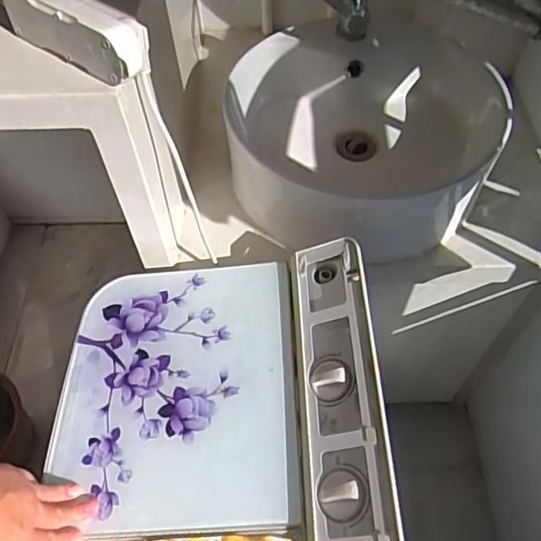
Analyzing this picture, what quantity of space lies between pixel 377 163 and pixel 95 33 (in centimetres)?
46.7

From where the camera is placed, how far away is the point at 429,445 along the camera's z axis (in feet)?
4.094

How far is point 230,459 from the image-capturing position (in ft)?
1.857

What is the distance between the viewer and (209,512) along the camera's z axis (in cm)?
53.7

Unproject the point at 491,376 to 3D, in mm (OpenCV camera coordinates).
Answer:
(479, 229, 1149)

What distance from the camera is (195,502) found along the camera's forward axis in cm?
54.5

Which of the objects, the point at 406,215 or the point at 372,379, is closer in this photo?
the point at 372,379

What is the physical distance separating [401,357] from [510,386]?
29.3 cm

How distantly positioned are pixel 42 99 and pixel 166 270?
280 mm

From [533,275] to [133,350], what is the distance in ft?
1.856

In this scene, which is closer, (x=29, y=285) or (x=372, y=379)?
(x=372, y=379)

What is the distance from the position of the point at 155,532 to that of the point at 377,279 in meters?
0.441

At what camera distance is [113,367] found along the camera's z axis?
0.642 meters

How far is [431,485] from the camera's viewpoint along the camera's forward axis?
48.30 inches

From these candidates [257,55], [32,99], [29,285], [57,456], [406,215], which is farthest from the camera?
[29,285]

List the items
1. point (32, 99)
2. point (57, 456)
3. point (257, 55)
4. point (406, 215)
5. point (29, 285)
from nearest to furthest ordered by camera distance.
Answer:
point (32, 99) → point (57, 456) → point (406, 215) → point (257, 55) → point (29, 285)

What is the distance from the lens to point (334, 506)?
51.8 centimetres

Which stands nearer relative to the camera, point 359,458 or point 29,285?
point 359,458

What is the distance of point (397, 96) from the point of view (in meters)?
0.849

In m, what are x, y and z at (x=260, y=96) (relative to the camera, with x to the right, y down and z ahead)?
(-0.016, -0.273, 0.833)

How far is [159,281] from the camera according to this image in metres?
0.700

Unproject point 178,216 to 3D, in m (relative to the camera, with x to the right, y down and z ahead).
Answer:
(-0.143, -0.085, 0.831)

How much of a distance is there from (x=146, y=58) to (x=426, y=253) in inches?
17.64
